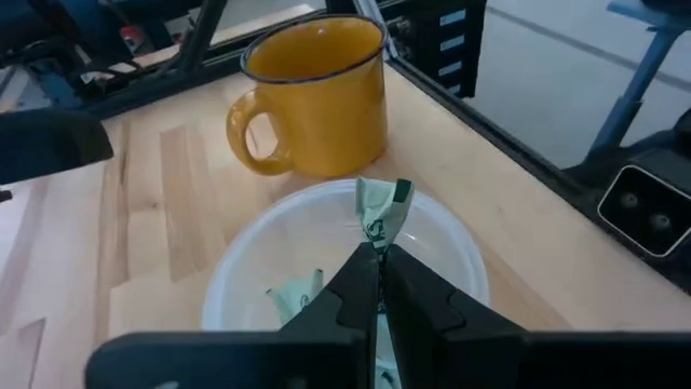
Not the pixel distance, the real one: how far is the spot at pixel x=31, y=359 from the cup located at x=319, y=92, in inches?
approximately 10.0in
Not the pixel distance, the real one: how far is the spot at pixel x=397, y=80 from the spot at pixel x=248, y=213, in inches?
approximately 8.7in
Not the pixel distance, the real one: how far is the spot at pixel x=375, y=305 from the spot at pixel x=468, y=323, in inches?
approximately 0.7in
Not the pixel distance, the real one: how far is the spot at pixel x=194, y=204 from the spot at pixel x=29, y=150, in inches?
approximately 6.2in
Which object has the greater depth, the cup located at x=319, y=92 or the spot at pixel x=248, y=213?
the spot at pixel x=248, y=213
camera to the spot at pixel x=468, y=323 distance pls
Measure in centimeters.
approximately 6.0cm
